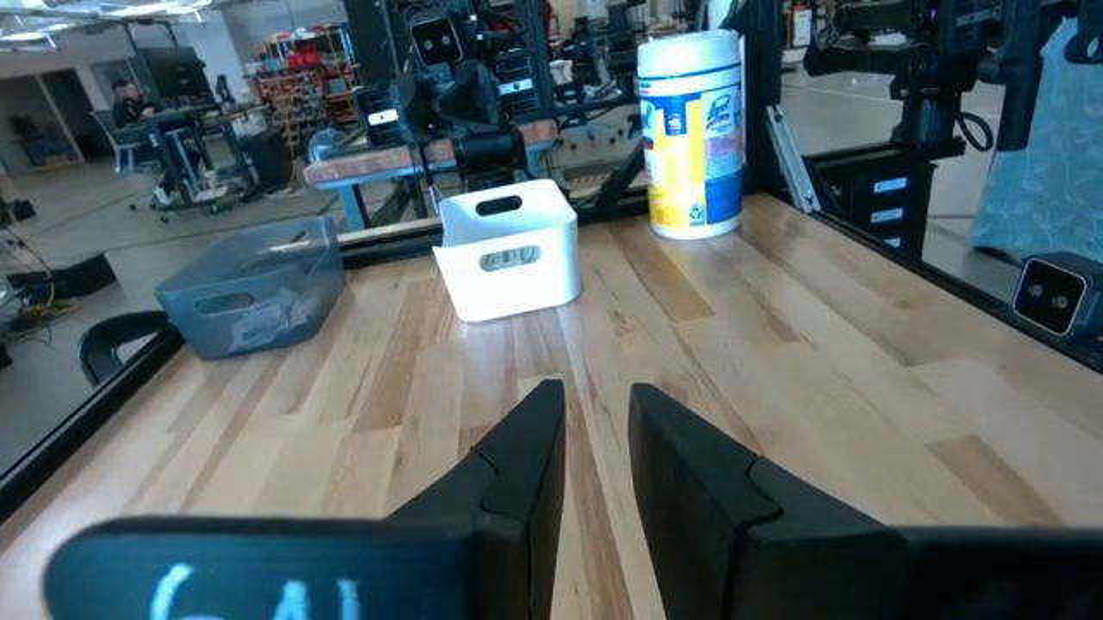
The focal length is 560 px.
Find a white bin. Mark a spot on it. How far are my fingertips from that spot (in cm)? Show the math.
Where the fingertips would meet: pixel (607, 412), depth ≈ 11.0 cm
White bin: pixel (507, 255), depth ≈ 51.5 cm
Forward = object depth − fingertip depth = 51.5 − 11.0 = 40.5 cm
Right of the fingertips ≈ -5.4 cm
Down from the fingertips ≈ -7.4 cm
Distance = √(forward² + right² + down²) = √(40.5² + (-5.4)² + (-7.4)²) = 41.5 cm
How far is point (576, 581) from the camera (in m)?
0.27
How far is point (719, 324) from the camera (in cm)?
46.9
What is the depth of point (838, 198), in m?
0.77
